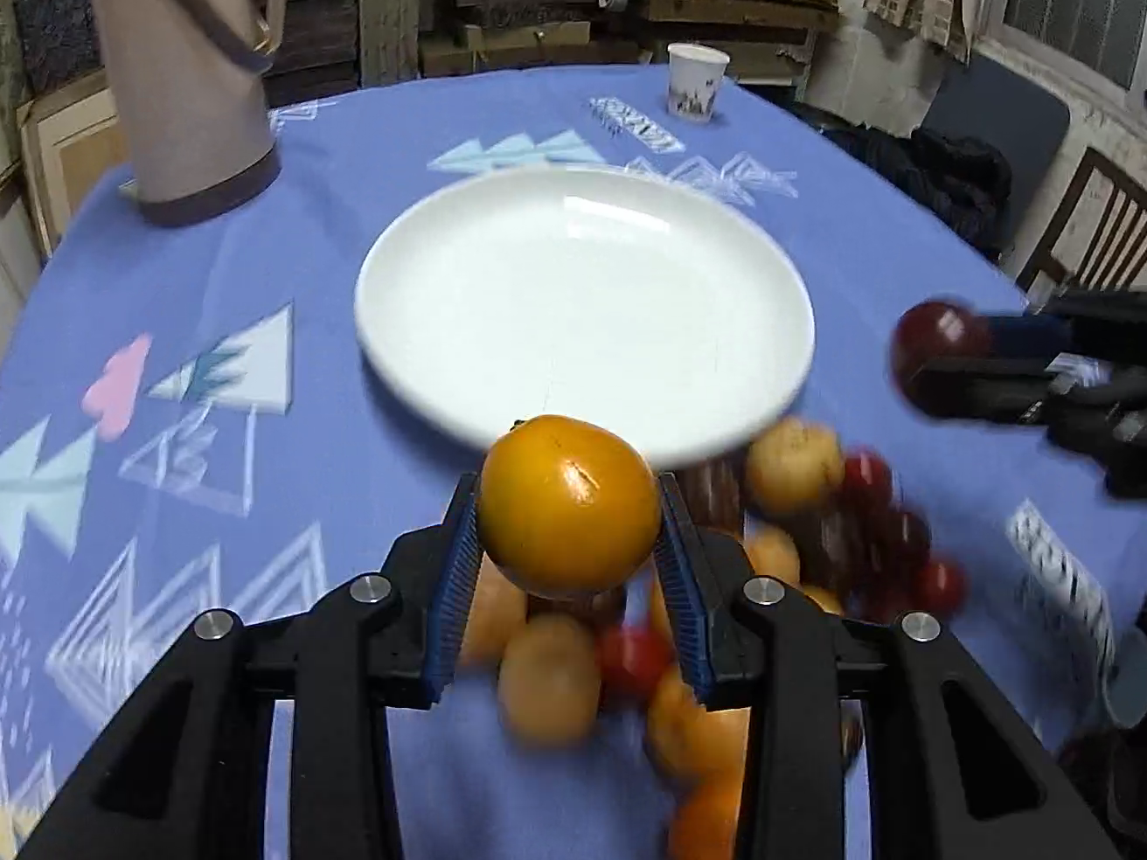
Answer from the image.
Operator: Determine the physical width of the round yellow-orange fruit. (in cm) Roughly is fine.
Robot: 4 cm
